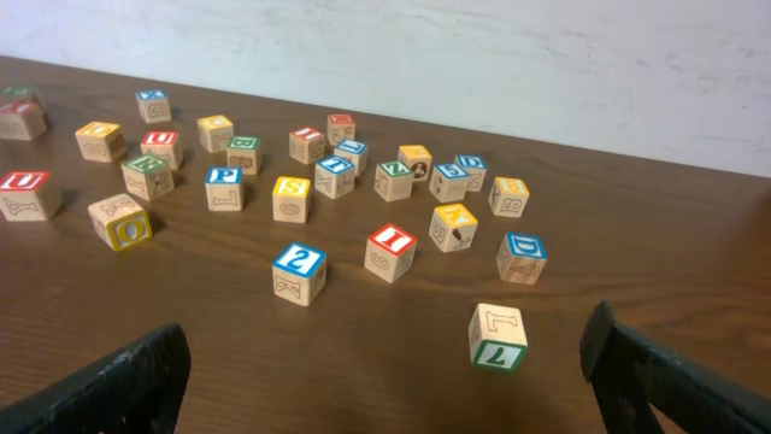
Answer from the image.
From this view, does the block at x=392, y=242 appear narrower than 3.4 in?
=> Yes.
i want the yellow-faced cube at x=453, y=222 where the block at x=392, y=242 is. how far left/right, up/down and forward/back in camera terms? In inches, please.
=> 2.2 to the left, 0.6 down, 1.4 back
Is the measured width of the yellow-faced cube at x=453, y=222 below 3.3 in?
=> Yes.
